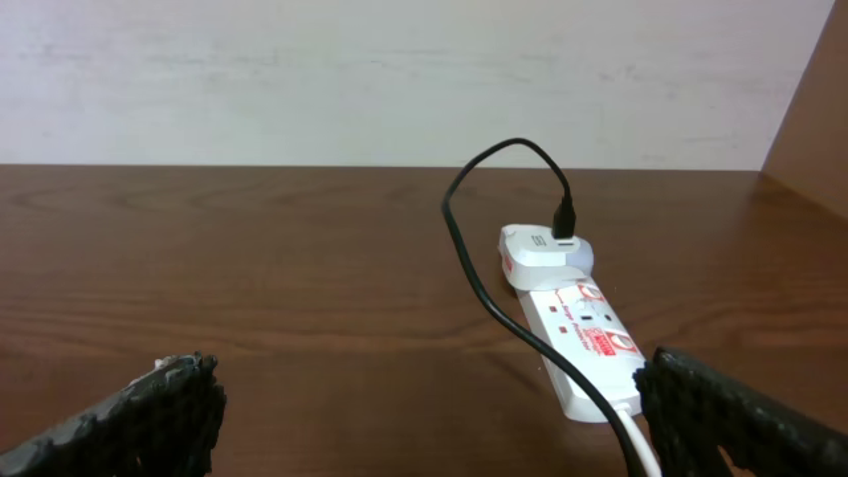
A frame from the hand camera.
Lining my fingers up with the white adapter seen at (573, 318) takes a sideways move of 11.0 cm to the right.
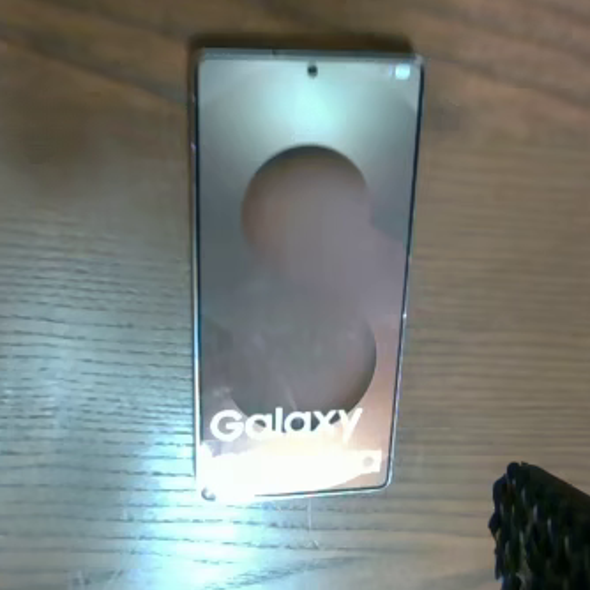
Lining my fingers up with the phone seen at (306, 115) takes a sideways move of 2.3 cm to the right.
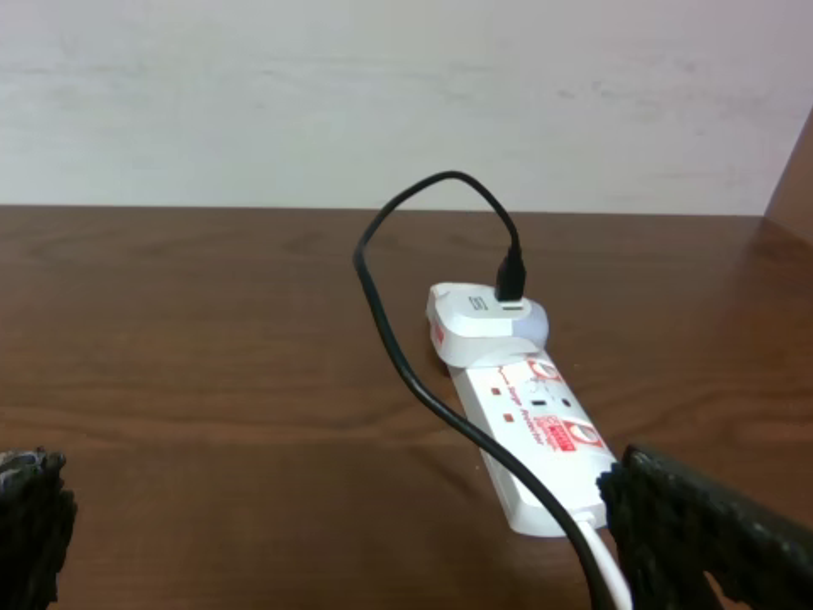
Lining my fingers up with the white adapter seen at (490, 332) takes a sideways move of 9.8 cm to the right.
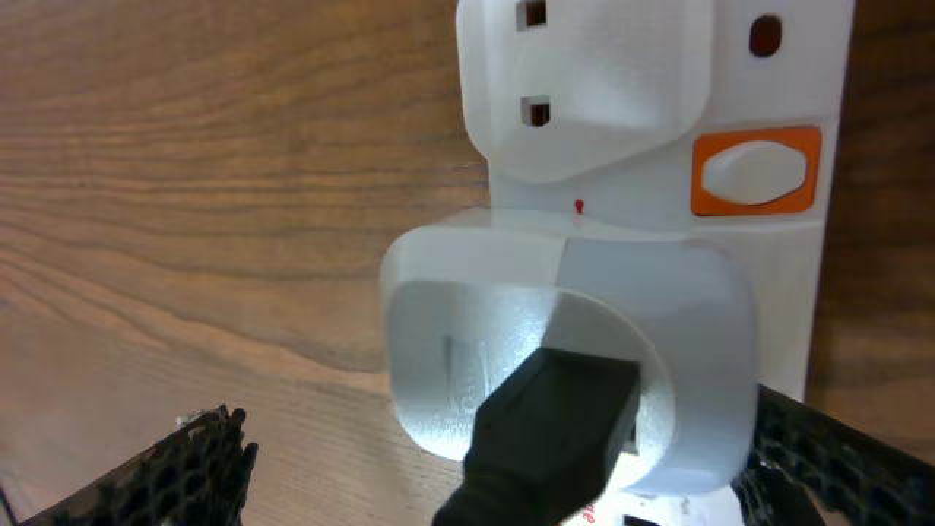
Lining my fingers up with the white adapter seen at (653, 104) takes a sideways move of 3.4 cm to the right.
